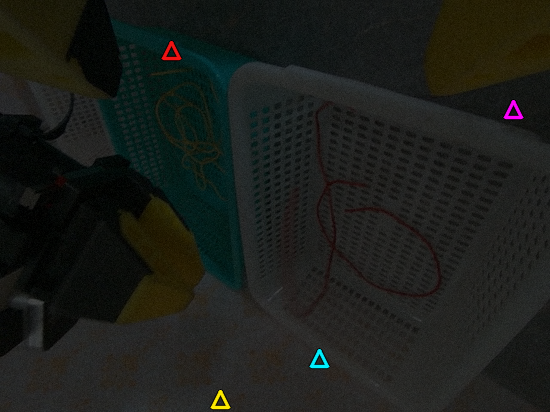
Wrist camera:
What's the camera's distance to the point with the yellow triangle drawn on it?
Roughly 41.1 cm from the viewpoint.
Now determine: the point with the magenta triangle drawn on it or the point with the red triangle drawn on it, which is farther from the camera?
The point with the red triangle drawn on it sits farther back.
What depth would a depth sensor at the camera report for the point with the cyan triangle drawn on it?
The point with the cyan triangle drawn on it sits about 44.7 cm away.
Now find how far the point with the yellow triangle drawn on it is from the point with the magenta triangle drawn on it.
42.9 cm or so.
